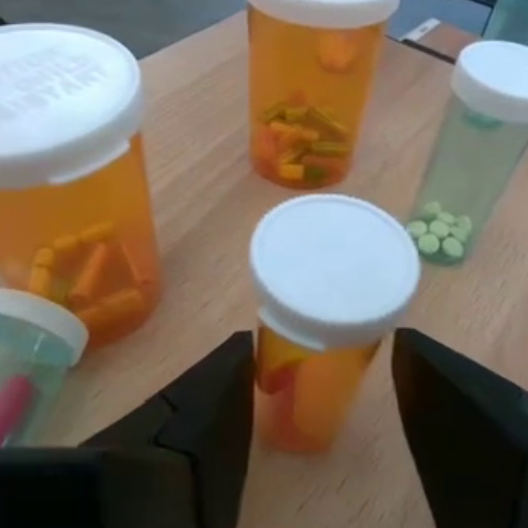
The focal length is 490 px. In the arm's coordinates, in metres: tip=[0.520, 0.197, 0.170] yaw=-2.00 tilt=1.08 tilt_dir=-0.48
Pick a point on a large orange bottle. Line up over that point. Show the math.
Large orange bottle: at (31, 171)
Spot straight below the gripper: (322, 352)
Gap right in the image ≈ -0.054 m
Gap up in the image ≈ 0.007 m
Image right, in the arm's axes = (cos(yaw), sin(yaw)) = (cos(-2.00), sin(-2.00)) = (-0.416, -0.909)
Image up, in the arm's axes = (-sin(yaw), cos(yaw)) = (0.909, -0.416)
Move = gap right × image right + gap up × image up = -0.054 × (-0.416, -0.909) + 0.007 × (0.909, -0.416) = (0.029, 0.046) m
New position = tip + move = (0.520, 0.197) + (0.029, 0.046) = (0.549, 0.243) m
Distance to move = √(0.029² + 0.046²) = 0.054 m
Lined up before moving (within 0.02 m)? 0.054 ≥ 0.02, so no
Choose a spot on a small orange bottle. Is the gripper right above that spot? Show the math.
Small orange bottle: at (326, 341)
Spot straight below the gripper: (322, 352)
Gap right in the image ≈ -0.006 m
Gap up in the image ≈ -0.019 m (measured in the arm's xy plane; from this camera angle, the point appears above the landing spot)
Image right, in the arm's axes = (cos(yaw), sin(yaw)) = (cos(-2.00), sin(-2.00)) = (-0.416, -0.909)
Image up, in the arm's axes = (-sin(yaw), cos(yaw)) = (0.909, -0.416)
Move = gap right × image right + gap up × image up = -0.006 × (-0.416, -0.909) + (-0.019) × (0.909, -0.416) = (-0.015, 0.013) m
New position = tip + move = (0.520, 0.197) + (-0.015, 0.013) = (0.505, 0.210) m
Distance to move = √((-0.015)² + 0.013²) = 0.01985 m
Lined up (within 0.02 m)? 0.01985 < 0.02, so yes
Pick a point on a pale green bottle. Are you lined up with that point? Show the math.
Pale green bottle: at (478, 146)
Spot straight below the gripper: (322, 352)
Gap right in the image ≈ 0.039 m
Gap up in the image ≈ 0.047 m
Image right, in the arm's axes = (cos(yaw), sin(yaw)) = (cos(-2.00), sin(-2.00)) = (-0.416, -0.909)
Image up, in the arm's axes = (-sin(yaw), cos(yaw)) = (0.909, -0.416)
Move = gap right × image right + gap up × image up = 0.039 × (-0.416, -0.909) + 0.047 × (0.909, -0.416) = (0.026, -0.055) m
New position = tip + move = (0.520, 0.197) + (0.026, -0.055) = (0.546, 0.142) m
Distance to move = √(0.026² + (-0.055)²) = 0.061 m
Lined up (within 0.02 m)? 0.061 ≥ 0.02, so no
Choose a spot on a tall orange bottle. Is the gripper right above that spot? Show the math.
Tall orange bottle: at (318, 79)
Spot straight below the gripper: (322, 352)
Gap right in the image ≈ 0.001 m
Gap up in the image ≈ 0.075 m
Image right, in the arm's axes = (cos(yaw), sin(yaw)) = (cos(-2.00), sin(-2.00)) = (-0.416, -0.909)
Image up, in the arm's axes = (-sin(yaw), cos(yaw)) = (0.909, -0.416)
Move = gap right × image right + gap up × image up = 0.001 × (-0.416, -0.909) + 0.075 × (0.909, -0.416) = (0.068, -0.032) m
New position = tip + move = (0.520, 0.197) + (0.068, -0.032) = (0.588, 0.165) m
Distance to move = √(0.068² + (-0.032)²) = 0.075 m
Lined up (within 0.02 m)? 0.075 ≥ 0.02, so no
